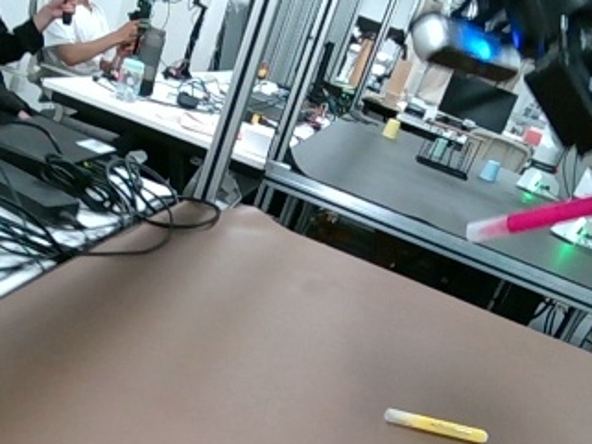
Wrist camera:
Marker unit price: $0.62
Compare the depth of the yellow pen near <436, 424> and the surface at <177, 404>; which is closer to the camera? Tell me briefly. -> The surface at <177, 404>.
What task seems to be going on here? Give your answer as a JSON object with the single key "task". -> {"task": "handling markers or pens over a table"}
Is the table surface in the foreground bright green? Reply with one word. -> No
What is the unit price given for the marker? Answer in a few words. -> $0.62
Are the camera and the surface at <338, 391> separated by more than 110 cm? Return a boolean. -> false
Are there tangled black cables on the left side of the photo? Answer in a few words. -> Yes, there are.
